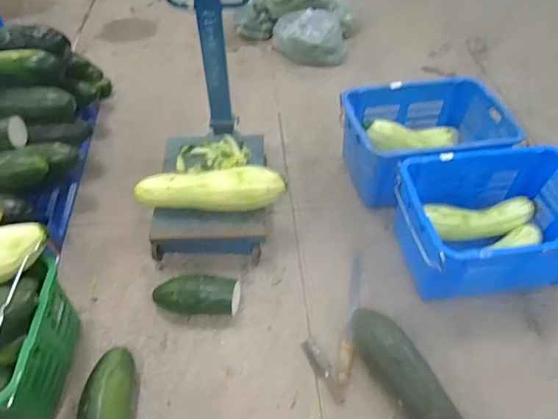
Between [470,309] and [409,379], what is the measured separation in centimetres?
40.1

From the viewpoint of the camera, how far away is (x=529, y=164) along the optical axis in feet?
5.379

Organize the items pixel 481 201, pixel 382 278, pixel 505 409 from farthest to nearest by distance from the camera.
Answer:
pixel 481 201 > pixel 382 278 > pixel 505 409

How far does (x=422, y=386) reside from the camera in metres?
1.312

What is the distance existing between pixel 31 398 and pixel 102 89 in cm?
173.8

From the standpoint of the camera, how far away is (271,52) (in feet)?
9.186

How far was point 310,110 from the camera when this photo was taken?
228.9 cm

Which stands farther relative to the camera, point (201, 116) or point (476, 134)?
point (201, 116)

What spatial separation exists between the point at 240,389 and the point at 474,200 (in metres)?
1.249

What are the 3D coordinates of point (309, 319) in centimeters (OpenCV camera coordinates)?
(11.5, 41.0, 158.2)

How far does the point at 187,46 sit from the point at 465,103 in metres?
1.615

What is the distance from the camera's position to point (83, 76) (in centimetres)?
217.2

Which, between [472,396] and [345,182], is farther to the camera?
[345,182]

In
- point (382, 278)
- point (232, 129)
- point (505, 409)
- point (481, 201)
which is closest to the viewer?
point (505, 409)

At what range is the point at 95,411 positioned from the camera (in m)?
1.258

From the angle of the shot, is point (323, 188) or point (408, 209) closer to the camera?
point (408, 209)

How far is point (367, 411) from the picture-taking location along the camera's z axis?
4.455ft

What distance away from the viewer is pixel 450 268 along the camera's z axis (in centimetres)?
134.4

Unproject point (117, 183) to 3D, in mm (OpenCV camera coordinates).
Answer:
(-792, -125, 2105)

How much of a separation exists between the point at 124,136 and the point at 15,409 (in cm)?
147.0

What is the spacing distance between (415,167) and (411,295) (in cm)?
47.4

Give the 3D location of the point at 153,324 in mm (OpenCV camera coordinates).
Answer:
(-472, 431, 1592)

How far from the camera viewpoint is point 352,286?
65.30 inches
